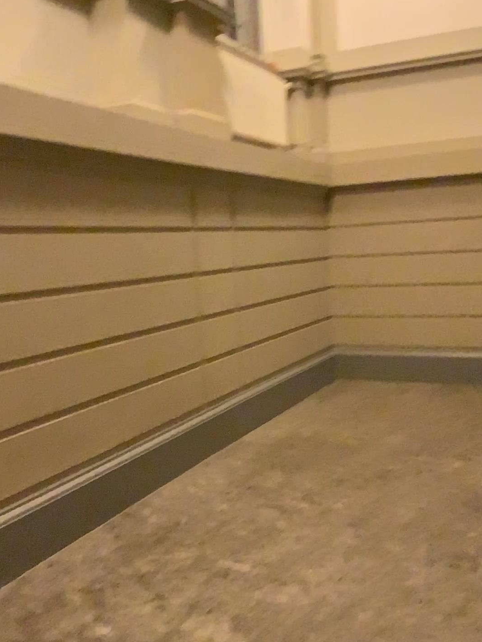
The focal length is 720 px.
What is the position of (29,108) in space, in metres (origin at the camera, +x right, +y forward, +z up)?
(-0.98, 3.30, 0.98)

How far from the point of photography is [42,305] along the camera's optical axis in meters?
3.51

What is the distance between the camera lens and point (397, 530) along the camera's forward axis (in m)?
3.52

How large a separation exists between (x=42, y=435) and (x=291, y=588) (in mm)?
1399

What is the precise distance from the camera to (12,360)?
3308 mm

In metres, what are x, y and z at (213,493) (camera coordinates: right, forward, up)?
(-0.16, 4.20, -1.00)

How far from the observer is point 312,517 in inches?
148

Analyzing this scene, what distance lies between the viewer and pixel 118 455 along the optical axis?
161 inches

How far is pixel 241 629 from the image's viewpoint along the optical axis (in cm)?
269

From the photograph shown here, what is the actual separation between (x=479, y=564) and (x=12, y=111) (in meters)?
2.83

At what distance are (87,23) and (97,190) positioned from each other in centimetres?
117

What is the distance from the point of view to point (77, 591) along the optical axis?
3.04m

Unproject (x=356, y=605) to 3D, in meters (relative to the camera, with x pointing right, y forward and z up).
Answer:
(0.45, 2.83, -1.10)

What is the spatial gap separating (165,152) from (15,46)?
102 cm

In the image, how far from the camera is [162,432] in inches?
179

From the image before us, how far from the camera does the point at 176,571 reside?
3.21m
